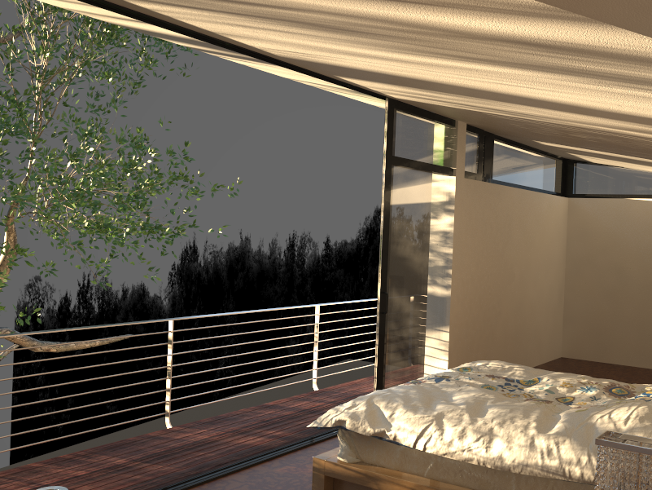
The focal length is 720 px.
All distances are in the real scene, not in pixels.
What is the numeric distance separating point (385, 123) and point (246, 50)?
1502 mm

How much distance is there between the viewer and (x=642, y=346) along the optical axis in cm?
806

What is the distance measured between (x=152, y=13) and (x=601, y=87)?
2190mm

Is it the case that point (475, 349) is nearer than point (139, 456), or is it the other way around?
point (139, 456)

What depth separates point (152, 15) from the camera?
145 inches

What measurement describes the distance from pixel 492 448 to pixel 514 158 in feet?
15.8

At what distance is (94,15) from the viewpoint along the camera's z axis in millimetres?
4233

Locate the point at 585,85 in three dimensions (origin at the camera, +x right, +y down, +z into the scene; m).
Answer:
(1.20, -0.74, 3.22)

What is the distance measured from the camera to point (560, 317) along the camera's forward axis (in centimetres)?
858

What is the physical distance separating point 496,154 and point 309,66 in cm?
323

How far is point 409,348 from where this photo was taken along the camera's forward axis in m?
5.86

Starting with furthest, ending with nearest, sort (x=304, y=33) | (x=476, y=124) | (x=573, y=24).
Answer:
(x=476, y=124) > (x=304, y=33) > (x=573, y=24)

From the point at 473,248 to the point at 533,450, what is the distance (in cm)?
365

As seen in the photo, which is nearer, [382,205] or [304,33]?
[304,33]

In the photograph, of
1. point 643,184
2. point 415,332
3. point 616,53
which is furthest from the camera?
point 643,184

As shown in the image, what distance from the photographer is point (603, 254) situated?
27.4ft

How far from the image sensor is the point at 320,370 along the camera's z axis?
137 feet

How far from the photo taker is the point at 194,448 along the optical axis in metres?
4.78

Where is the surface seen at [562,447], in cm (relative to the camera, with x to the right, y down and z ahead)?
(103, 89, 306)

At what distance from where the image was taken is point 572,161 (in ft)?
28.5

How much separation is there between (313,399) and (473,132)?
281 centimetres

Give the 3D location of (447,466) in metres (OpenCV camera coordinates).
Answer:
(0.58, 1.06, 3.40)
